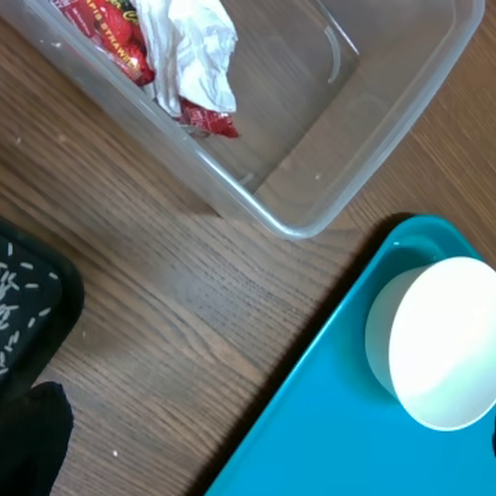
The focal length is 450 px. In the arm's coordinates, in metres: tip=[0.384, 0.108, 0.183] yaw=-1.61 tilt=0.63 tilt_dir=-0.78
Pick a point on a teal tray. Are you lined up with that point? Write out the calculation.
Teal tray: pixel (335, 441)
Going straight down, the gripper lands at: (142, 302)
Offset right in the image: about 0.136 m
Offset up in the image: about -0.108 m
Image right, in the arm's axes = (cos(yaw), sin(yaw)) = (cos(-1.61), sin(-1.61)) = (-0.039, -0.999)
Image up, in the arm's axes = (-sin(yaw), cos(yaw)) = (0.999, -0.039)
Move = offset right * image right + offset up * image up = 0.136 * (-0.039, -0.999) + (-0.108) * (0.999, -0.039) = (-0.113, -0.132) m
New position = tip + move = (0.384, 0.108) + (-0.113, -0.132) = (0.271, -0.024) m
Length of the move = sqrt((-0.113)^2 + (-0.132)^2) = 0.174 m
Lined up (within 0.02 m)? 0.174 >= 0.02, so no
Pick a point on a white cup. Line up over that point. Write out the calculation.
White cup: pixel (442, 318)
Going straight down, the gripper lands at: (142, 302)
Offset right in the image: about 0.219 m
Offset up in the image: about -0.020 m
Image right, in the arm's axes = (cos(yaw), sin(yaw)) = (cos(-1.61), sin(-1.61)) = (-0.039, -0.999)
Image up, in the arm's axes = (-sin(yaw), cos(yaw)) = (0.999, -0.039)
Move = offset right * image right + offset up * image up = 0.219 * (-0.039, -0.999) + (-0.020) * (0.999, -0.039) = (-0.029, -0.218) m
New position = tip + move = (0.384, 0.108) + (-0.029, -0.218) = (0.355, -0.110) m
Length of the move = sqrt((-0.029)^2 + (-0.218)^2) = 0.220 m
Lined up already (within 0.02 m)? 0.220 >= 0.02, so no
